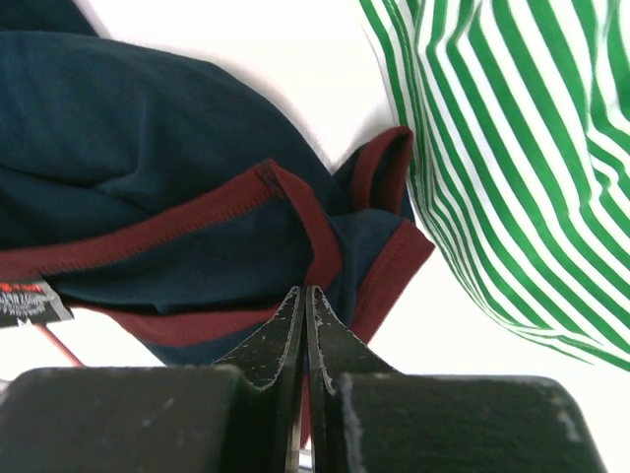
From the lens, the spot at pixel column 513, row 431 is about 30 mm away.
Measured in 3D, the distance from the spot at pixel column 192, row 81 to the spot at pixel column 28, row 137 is 71 mm.
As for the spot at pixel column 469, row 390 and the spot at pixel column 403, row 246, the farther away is the spot at pixel column 403, row 246.
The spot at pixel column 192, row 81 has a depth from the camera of 167 mm.
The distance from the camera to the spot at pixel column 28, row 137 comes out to 158 mm.
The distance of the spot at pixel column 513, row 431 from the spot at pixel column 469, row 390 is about 4 mm.
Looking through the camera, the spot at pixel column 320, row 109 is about 210 mm away.
